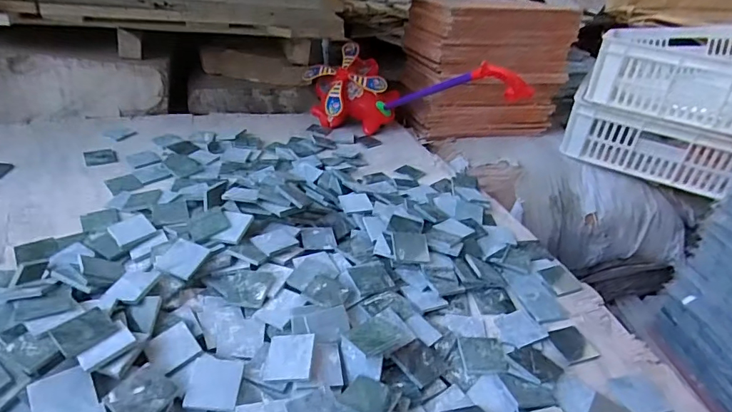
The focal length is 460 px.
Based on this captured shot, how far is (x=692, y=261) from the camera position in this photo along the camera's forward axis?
1061 mm

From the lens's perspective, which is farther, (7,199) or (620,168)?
(620,168)

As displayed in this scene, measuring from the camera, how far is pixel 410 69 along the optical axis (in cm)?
123.5

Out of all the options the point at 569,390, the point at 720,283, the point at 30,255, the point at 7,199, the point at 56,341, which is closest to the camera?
the point at 56,341

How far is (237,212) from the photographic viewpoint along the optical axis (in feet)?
2.150

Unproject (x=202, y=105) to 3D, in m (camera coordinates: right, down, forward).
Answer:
(-0.402, -0.249, 1.147)

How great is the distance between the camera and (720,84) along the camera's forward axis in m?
0.933

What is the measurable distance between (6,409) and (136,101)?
76.1 centimetres

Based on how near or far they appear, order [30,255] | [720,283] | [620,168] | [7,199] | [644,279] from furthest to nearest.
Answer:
[644,279] > [620,168] > [720,283] > [7,199] > [30,255]

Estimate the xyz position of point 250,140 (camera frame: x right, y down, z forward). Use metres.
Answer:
(-0.243, -0.138, 0.981)

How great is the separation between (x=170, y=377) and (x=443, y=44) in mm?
855

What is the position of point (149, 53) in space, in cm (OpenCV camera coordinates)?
(-55.2, -38.8, 118.5)

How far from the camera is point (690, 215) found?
1207mm

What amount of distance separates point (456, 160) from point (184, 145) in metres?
0.594

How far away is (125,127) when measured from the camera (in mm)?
990

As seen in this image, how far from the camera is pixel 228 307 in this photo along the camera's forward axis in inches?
22.07

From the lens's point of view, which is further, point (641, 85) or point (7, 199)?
point (641, 85)

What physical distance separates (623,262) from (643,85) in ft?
1.525

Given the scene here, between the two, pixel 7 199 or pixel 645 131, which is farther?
pixel 645 131

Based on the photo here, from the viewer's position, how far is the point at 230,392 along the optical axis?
0.460m

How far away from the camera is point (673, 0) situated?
1.450 m

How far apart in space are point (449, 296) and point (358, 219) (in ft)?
0.627

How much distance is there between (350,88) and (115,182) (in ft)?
1.745
